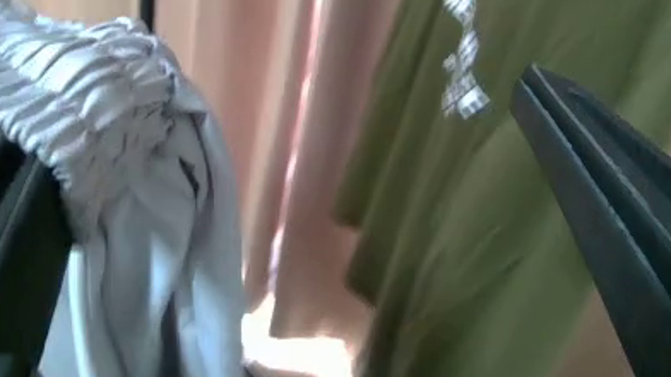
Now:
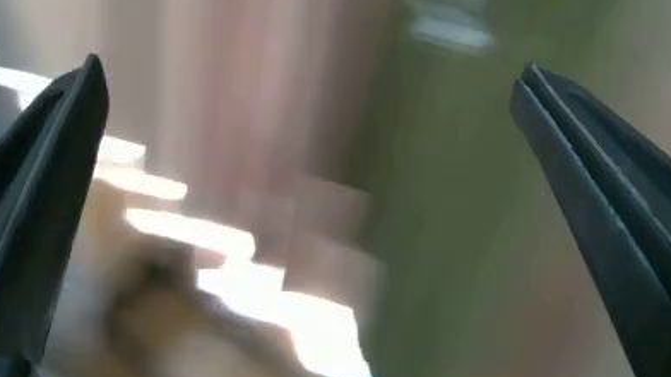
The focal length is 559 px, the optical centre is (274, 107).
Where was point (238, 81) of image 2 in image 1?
[254, 124]
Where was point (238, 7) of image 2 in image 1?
[253, 51]
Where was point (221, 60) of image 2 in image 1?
[236, 104]
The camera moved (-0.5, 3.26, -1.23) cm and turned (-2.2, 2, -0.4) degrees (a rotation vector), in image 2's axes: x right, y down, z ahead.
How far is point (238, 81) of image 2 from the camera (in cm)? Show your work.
Match in image 1: (254, 124)
Lens distortion: small
With the camera's turn undone = (254, 124) rotated by (2.2, -2, 0.4) degrees = (234, 102)
Disparity in y = 102 - 81 = 21 px
Pixels from centre = 102 - 107 = -5 px
Depth = (focal length * move down - pixels from centre * move ahead) / disparity = (559 * 3.26 - (-5) * (-1.23)) / 21 = (1822.34 - 6.15) / 21 = 1816.19 / 21 = 86.5 cm
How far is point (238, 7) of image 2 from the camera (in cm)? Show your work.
Match in image 1: (253, 51)
Lens distortion: small
With the camera's turn undone = (253, 51) rotated by (2.2, -2, 0.4) degrees = (234, 29)
Disparity in y = 29 - 7 = 22 px
Pixels from centre = 29 - 107 = -78 px
Depth = (focal length * move down - pixels from centre * move ahead) / disparity = (559 * 3.26 - (-78) * (-1.23)) / 22 = (1822.34 - 95.94) / 22 = 1726.4 / 22 = 78.5 cm
